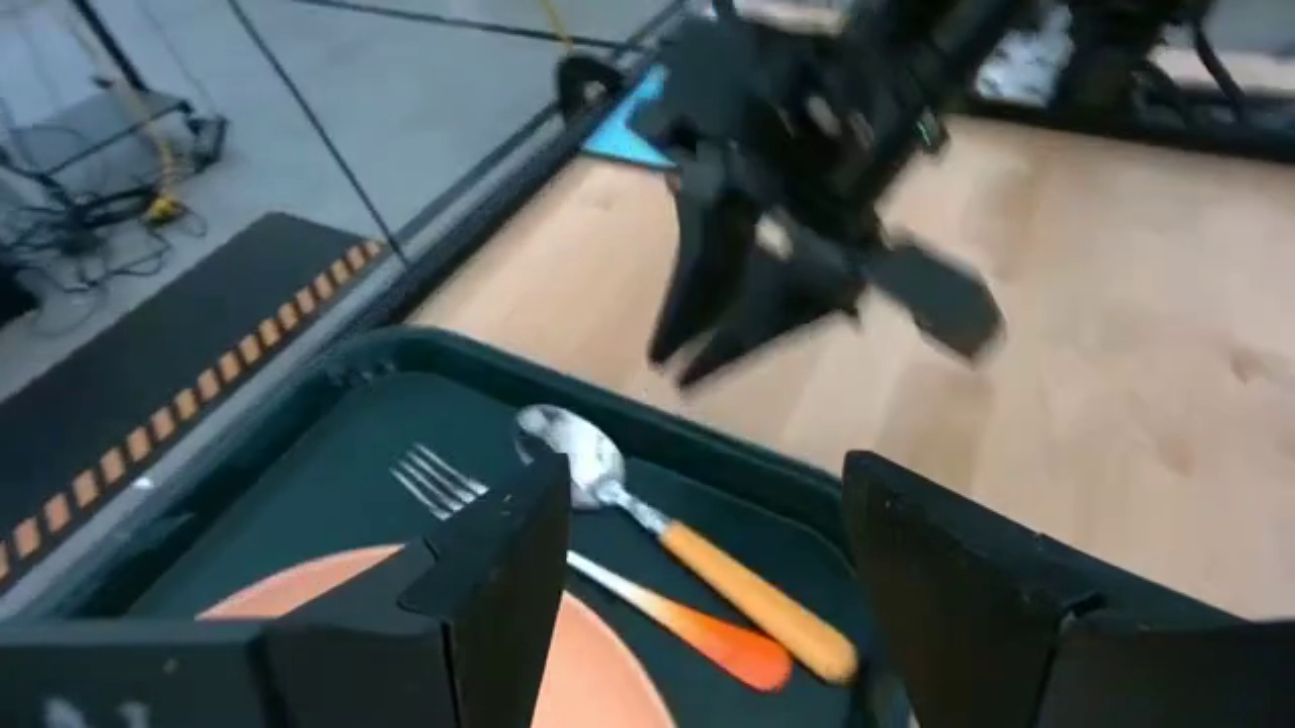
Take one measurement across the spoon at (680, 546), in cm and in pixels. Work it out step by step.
Physical size ≈ 21.0 cm
Edges: (520, 411), (841, 683)
Apparent size = √((841 - 520)² + (683 - 411)²) = 421 px
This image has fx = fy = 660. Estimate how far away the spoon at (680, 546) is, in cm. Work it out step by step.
Depth = focal length · physical size / apparent size = 660 · 21.0 / 421 = 32.9 cm
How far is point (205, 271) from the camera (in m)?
2.003
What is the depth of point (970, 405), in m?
0.357
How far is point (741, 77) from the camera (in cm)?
22.2
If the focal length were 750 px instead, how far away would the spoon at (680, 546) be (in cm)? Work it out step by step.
Depth = focal length · physical size / apparent size = 750 · 21.0 / 421 = 37.4 cm
